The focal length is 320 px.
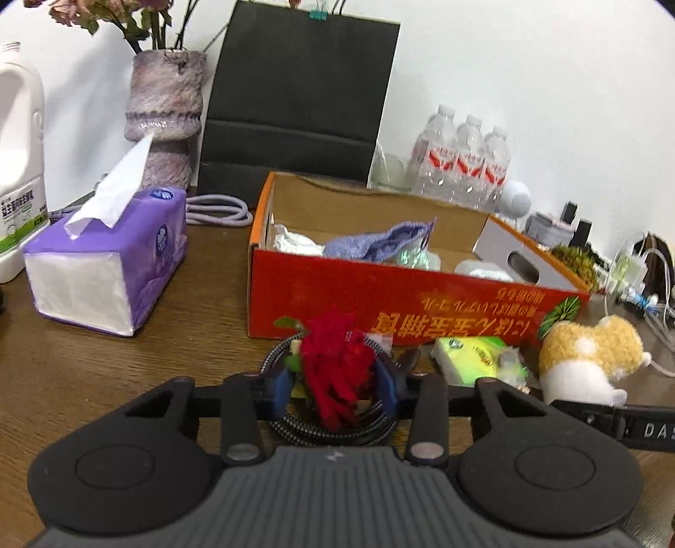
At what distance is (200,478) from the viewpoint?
0.048 meters

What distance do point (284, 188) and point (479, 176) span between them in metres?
0.387

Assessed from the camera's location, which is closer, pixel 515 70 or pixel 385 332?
pixel 385 332

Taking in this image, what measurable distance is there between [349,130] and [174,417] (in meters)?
0.441

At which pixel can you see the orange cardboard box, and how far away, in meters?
(380, 295), 0.206 meters

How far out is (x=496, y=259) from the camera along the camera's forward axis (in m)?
0.416

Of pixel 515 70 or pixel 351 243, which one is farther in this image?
pixel 515 70

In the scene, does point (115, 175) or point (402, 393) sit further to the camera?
point (115, 175)

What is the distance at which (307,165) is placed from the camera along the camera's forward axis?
0.443 metres

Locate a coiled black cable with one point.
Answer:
(274, 358)

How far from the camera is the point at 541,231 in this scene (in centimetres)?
61.2

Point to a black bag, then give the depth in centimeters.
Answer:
(295, 97), 39.3 centimeters

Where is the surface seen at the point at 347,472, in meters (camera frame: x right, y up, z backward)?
(0.002, -0.037, -0.053)

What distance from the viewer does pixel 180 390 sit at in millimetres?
84

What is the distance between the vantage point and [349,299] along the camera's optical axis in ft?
0.670

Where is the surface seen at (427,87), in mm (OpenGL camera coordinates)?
(172, 368, -493)

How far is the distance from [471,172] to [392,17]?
335 mm

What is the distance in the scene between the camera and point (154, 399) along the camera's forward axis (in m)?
0.078

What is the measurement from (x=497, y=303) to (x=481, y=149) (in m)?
0.430

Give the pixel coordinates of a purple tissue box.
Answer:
(106,270)

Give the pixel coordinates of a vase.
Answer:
(165, 110)

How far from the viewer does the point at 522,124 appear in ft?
1.758

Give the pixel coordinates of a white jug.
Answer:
(19, 169)
